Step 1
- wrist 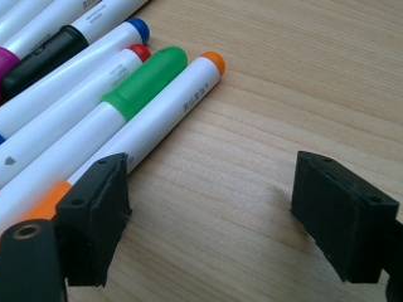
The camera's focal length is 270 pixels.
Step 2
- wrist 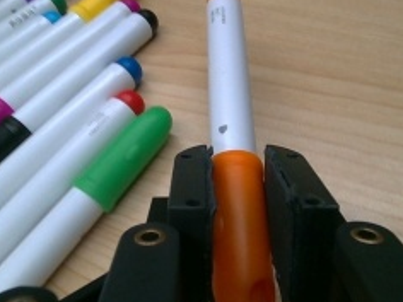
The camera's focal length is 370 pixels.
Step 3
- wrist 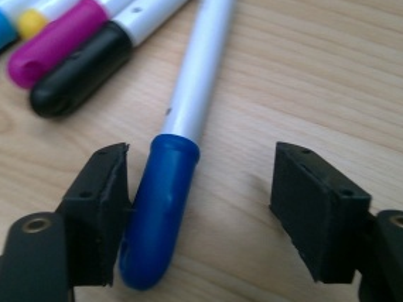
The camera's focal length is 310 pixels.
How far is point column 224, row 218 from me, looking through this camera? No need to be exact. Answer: about 4 inches
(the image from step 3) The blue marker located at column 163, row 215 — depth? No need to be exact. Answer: about 3 inches
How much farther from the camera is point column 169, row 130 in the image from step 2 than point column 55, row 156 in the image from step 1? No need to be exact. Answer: 2 inches
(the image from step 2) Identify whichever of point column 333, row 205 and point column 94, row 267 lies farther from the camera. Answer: point column 94, row 267
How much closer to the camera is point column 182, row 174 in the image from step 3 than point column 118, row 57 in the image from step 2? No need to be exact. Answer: 3 inches
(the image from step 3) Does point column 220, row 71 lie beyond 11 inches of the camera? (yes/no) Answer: no
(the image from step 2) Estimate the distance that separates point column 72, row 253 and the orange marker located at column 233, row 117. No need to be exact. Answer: about 3 inches
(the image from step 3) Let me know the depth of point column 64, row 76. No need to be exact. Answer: about 4 inches
